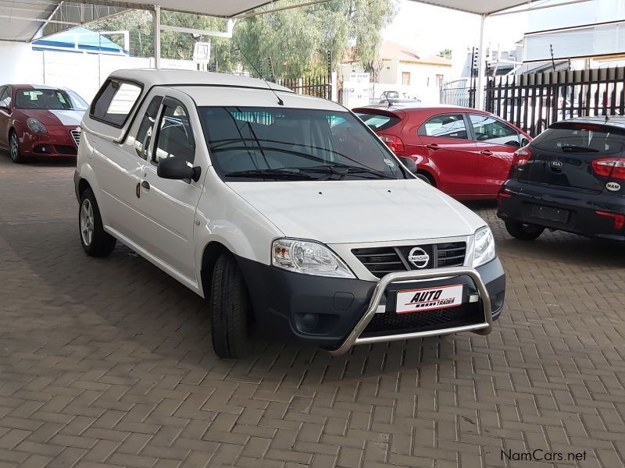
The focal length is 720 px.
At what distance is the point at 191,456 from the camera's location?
11.1 ft

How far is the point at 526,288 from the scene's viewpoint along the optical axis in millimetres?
6520

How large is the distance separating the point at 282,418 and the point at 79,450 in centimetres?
103

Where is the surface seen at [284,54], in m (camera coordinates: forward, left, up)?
(44.81, 1.72, 11.12)

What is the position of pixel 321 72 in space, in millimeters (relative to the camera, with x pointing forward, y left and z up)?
(45156, -561, 10081)

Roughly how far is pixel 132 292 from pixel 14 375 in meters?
1.83

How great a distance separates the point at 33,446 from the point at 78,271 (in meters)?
3.37

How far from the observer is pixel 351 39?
146 ft

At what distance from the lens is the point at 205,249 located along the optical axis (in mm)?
4625

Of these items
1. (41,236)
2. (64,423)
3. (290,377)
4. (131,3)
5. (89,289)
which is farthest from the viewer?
(131,3)

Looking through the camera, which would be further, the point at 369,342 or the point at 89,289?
the point at 89,289

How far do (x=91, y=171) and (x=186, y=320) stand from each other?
2191 millimetres

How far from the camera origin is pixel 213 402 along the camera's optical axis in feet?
13.0

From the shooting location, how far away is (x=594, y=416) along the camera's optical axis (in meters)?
3.93

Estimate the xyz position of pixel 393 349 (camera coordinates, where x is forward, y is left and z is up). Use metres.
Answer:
(4.88, -0.55, -0.78)

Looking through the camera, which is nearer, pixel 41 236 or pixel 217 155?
pixel 217 155

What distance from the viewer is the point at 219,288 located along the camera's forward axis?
432 centimetres

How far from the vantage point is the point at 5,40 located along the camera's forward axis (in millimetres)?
30297

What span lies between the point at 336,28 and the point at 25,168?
31.4 m

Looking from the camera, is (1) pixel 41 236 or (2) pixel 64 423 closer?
(2) pixel 64 423

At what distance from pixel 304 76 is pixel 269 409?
136 feet

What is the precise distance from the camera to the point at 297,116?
557cm

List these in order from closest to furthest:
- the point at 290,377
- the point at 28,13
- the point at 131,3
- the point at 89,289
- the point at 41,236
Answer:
the point at 290,377 < the point at 89,289 < the point at 41,236 < the point at 131,3 < the point at 28,13
